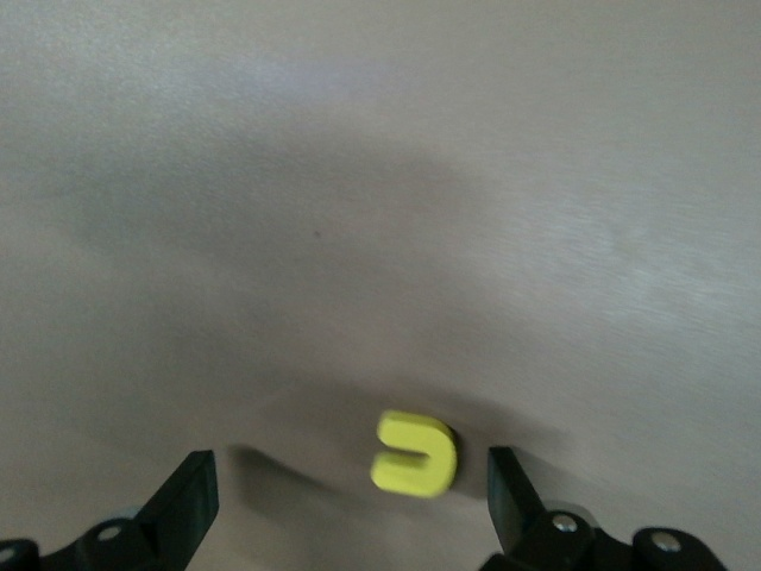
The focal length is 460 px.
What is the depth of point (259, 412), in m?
0.15
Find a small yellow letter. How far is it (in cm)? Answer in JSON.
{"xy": [419, 452], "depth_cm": 14.6}
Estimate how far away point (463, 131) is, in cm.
13.3
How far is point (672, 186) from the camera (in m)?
0.13
